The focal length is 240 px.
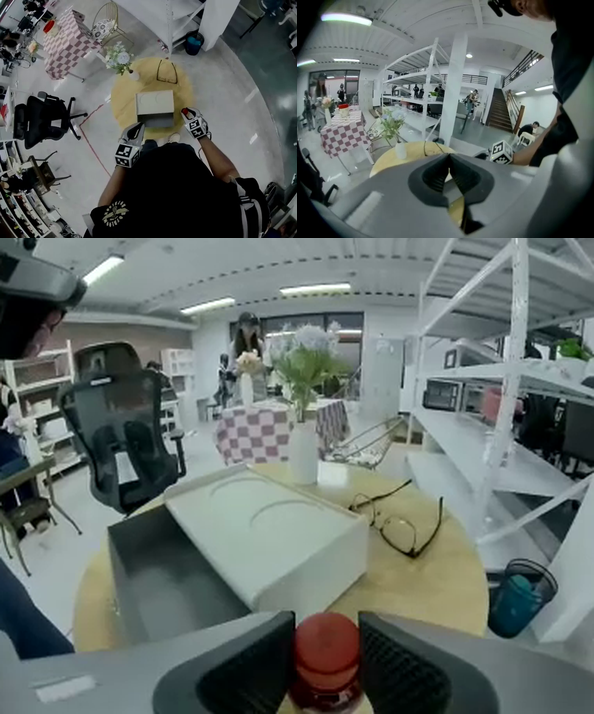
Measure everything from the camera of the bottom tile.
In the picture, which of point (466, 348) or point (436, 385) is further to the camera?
point (436, 385)

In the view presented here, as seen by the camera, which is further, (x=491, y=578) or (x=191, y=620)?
(x=491, y=578)

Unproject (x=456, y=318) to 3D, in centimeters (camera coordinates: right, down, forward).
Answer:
(105.4, -111.3, 125.5)

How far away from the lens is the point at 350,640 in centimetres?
8.6

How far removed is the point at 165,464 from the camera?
4.144ft

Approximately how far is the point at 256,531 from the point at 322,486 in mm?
271

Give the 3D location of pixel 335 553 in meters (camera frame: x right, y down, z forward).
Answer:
(0.033, 0.069, 0.201)

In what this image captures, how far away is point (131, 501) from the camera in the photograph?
1176 millimetres

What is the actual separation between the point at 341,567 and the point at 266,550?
74 mm

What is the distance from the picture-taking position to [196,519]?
10.22 inches

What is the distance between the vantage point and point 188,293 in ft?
12.689

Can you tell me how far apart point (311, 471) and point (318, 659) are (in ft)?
1.360

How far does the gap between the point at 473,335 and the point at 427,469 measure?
1311 millimetres

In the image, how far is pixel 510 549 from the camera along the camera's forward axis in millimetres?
907

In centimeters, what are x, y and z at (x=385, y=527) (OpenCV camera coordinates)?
(13.6, 7.8, 34.2)

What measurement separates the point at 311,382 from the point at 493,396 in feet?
11.847

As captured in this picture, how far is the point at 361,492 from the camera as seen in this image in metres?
0.448

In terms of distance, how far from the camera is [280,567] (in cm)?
18.0

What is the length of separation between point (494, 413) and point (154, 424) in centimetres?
393.8

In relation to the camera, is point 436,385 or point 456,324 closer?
point 456,324

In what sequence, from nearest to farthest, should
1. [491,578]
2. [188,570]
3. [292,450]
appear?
[188,570] → [292,450] → [491,578]

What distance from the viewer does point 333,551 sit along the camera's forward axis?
20.0 centimetres

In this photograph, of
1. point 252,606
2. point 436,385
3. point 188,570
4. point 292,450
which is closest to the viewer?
point 252,606
